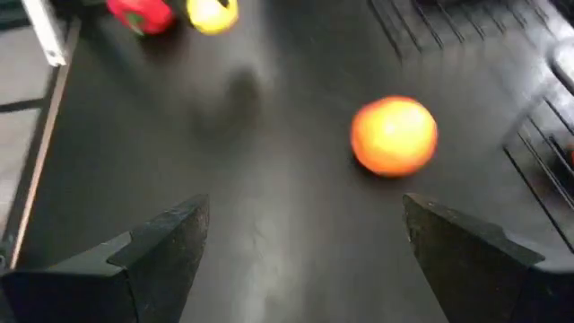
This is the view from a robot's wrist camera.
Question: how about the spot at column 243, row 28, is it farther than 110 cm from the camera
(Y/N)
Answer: N

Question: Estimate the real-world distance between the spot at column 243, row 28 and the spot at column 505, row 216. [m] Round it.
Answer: Around 0.41 m.

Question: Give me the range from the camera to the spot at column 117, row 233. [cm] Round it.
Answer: Its depth is about 32 cm.

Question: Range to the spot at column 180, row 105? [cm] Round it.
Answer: Depth: 39 cm.

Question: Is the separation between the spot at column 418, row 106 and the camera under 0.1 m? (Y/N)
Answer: N

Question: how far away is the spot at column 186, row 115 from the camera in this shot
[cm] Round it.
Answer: 38 cm or so.

